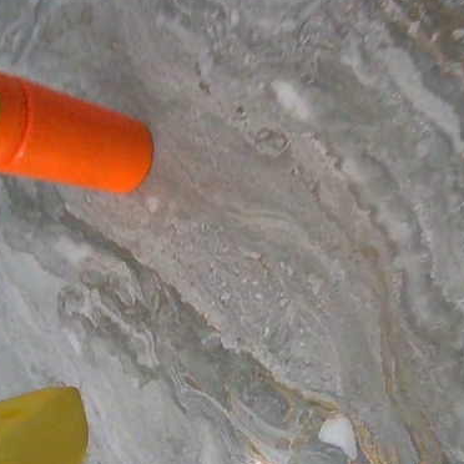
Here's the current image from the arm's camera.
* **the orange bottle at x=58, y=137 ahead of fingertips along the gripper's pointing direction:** 0.184 m.
